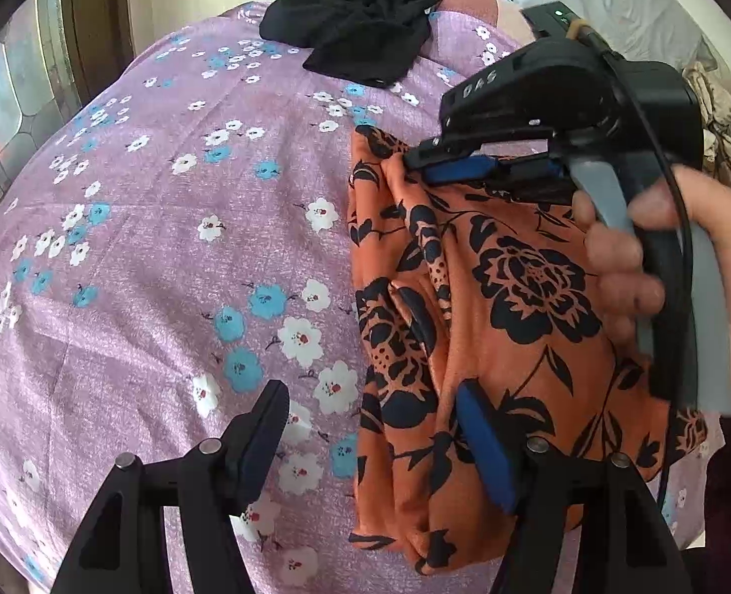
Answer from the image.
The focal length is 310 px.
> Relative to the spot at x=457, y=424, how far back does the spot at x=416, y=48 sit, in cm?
~25.3 cm
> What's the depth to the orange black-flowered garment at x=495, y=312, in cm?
~12.1 cm
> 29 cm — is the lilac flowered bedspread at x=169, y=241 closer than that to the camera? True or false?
True
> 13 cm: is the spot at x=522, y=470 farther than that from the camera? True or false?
False
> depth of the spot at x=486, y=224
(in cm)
~15.5 cm
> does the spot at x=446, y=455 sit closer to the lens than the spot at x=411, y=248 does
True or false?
True
